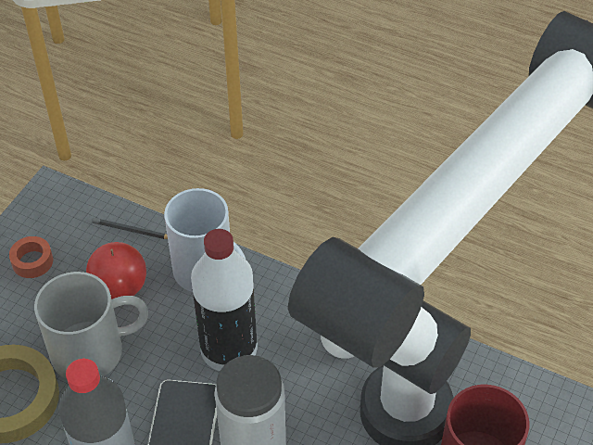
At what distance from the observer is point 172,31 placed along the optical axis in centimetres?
277.2

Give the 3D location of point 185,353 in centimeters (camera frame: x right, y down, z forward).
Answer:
(-12.7, 15.0, 131.9)

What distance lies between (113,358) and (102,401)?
202 millimetres

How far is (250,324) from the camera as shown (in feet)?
4.13

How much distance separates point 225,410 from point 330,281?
0.27 m

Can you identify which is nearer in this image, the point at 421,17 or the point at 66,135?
the point at 66,135

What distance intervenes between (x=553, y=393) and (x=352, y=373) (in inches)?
8.86

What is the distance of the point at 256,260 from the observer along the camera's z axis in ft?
4.60

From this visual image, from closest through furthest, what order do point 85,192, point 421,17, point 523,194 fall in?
point 85,192 < point 523,194 < point 421,17

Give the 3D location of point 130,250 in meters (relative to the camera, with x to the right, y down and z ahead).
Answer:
(-0.194, 0.033, 1.338)

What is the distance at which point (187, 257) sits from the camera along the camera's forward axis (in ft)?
4.33

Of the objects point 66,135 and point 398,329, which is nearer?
point 398,329

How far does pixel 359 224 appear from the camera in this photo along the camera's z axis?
7.854 feet

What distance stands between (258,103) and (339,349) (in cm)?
140.6

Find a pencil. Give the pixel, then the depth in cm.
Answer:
(129, 228), 142.6 cm

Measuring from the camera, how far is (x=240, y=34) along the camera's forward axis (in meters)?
2.76

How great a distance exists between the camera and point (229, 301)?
119.7cm

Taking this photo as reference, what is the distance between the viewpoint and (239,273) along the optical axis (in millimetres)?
1192
